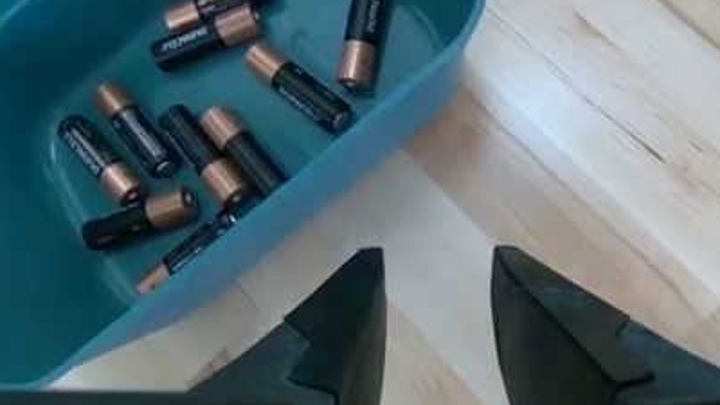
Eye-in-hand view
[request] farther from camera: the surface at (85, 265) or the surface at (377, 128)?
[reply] surface at (85, 265)
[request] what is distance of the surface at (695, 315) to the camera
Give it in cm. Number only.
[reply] 20.4
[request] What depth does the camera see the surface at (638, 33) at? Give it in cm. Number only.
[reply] 22.0
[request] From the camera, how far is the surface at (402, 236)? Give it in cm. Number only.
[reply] 23.2
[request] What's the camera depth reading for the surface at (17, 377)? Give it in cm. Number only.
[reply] 18.4
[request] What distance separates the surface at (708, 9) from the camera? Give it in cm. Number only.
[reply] 21.4
